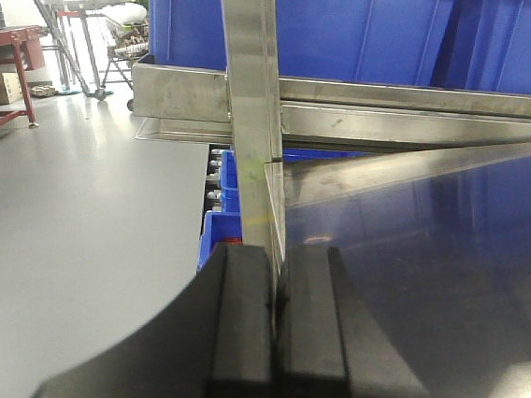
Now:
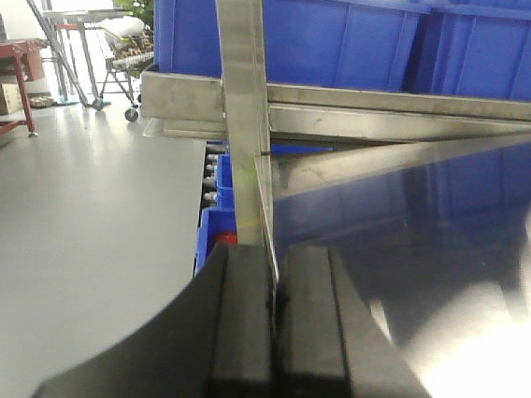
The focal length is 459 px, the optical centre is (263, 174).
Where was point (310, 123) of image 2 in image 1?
[329, 124]
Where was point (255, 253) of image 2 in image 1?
on the gripper
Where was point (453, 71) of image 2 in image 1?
[494, 63]
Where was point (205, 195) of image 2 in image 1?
[208, 195]
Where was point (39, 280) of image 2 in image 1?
[36, 281]
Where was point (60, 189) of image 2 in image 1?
[59, 182]
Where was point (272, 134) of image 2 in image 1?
[285, 136]
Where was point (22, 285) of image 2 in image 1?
[18, 286]
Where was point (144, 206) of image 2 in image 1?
[146, 202]
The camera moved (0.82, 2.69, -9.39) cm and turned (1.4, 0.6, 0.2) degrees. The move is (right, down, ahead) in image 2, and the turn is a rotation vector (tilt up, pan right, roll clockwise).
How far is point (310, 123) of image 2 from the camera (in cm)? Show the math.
Match in image 1: (329, 124)
Lens distortion: small
Without the rotation = (329, 124) rotated by (-1.4, -0.6, -0.2) degrees = (324, 135)
Disparity in x = 324 - 310 = 14 px
Pixels from centre = 324 - 263 = 61 px
Depth = (focal length * move right - pixels from centre * move ahead) / disparity = (459 * 0.82 - 61 * (-9.39)) / 14 = (376.38 - (-572.79)) / 14 = 949.17 / 14 = 67.8 cm
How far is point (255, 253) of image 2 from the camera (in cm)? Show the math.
Match in image 1: it moves with the camera, so can't triangulate
Depth ~ 10.7 cm
